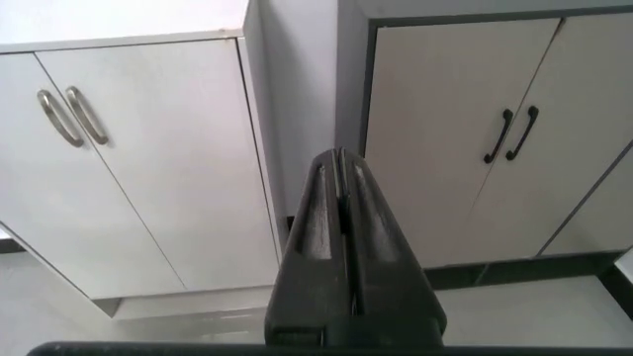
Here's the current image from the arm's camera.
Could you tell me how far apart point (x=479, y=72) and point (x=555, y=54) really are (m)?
Roughly 0.141 m
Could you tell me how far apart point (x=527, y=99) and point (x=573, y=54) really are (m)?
Roughly 0.097 m
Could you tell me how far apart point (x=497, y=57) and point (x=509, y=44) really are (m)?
Roughly 0.025 m
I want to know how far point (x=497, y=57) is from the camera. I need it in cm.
Roughly 54.7 cm
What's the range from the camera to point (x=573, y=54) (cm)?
Roughly 57.2 cm
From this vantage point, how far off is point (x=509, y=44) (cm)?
Roughly 53.3 cm
